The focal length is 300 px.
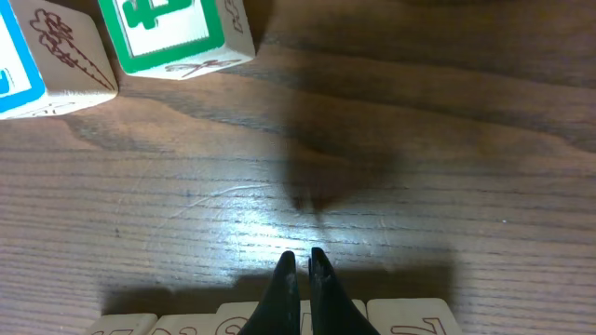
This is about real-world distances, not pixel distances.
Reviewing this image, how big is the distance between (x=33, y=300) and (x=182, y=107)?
124 mm

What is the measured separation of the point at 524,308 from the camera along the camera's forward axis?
113 millimetres

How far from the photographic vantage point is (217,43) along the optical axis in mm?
76

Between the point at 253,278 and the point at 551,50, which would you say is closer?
the point at 551,50

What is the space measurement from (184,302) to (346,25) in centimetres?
13.0

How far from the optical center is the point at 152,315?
135mm

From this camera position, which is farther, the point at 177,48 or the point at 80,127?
the point at 80,127

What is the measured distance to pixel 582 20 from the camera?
90 mm

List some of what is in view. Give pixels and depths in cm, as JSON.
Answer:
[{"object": "green-lettered cube", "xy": [177, 33], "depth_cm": 7.6}]

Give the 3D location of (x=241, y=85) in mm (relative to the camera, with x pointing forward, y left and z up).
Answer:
(108, 19, 29)

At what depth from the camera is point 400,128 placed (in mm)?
104

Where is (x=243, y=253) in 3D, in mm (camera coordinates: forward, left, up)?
(123, 21, -36)

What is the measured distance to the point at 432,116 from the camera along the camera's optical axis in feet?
0.334

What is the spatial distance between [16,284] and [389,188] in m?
0.177

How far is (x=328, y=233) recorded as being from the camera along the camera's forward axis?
0.381 ft

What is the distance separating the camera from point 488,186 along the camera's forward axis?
10.5 centimetres

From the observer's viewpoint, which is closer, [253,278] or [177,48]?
[177,48]

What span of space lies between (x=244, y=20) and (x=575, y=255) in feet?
0.459
